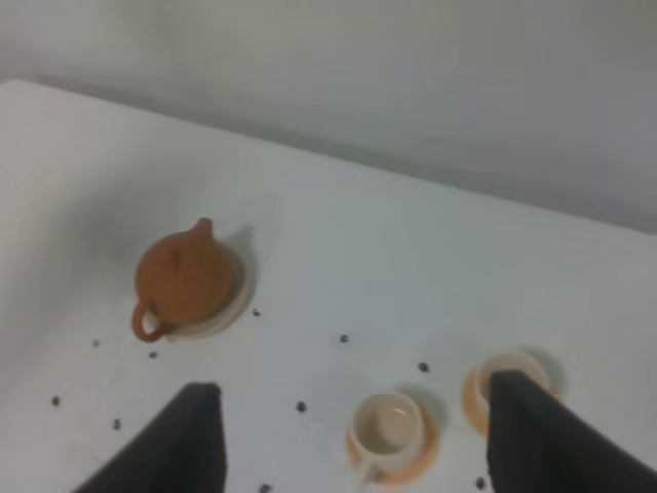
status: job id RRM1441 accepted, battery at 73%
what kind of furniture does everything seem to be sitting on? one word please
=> table
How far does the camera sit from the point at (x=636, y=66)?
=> ~19.3 inches.
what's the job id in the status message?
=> RRM1441
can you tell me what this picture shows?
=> a brown teapot and two white cups on round coasters sit on a white surface, with blurry dark gripper fingers at the bottom edge.
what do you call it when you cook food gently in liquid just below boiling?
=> simmering
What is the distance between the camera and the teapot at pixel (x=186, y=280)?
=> ~22.4 inches.
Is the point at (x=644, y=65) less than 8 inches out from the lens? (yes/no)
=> No.
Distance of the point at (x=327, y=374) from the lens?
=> ~22.0 inches.
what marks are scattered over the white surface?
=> small dark dots
